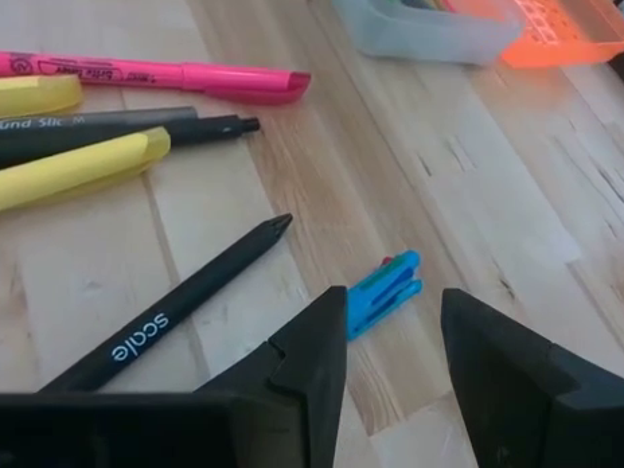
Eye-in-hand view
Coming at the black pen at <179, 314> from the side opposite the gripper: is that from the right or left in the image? left
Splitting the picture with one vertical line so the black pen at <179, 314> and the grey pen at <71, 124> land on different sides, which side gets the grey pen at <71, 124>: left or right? left
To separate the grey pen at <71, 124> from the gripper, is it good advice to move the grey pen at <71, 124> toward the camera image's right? no
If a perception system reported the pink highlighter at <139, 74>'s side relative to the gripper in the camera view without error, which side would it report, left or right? left
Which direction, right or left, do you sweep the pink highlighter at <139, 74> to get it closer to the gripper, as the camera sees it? right
